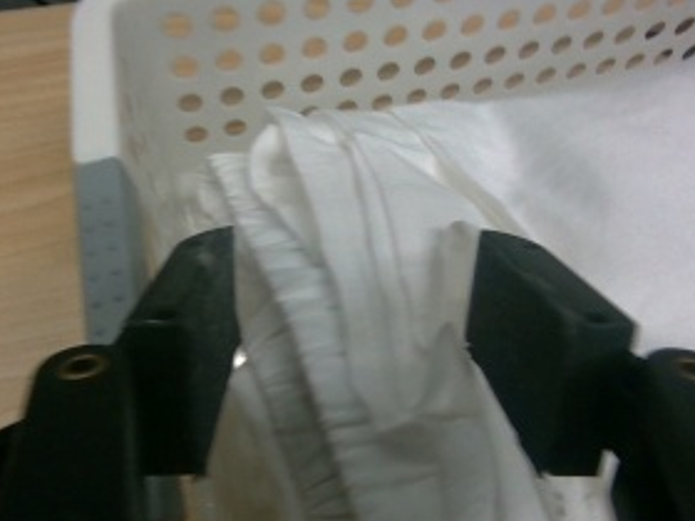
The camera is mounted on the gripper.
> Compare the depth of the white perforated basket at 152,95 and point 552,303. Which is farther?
the white perforated basket at 152,95
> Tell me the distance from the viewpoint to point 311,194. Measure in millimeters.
136 millimetres
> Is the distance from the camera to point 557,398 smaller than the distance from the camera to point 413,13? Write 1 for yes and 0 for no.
1
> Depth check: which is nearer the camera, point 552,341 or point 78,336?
point 552,341
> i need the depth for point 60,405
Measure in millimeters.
60 millimetres
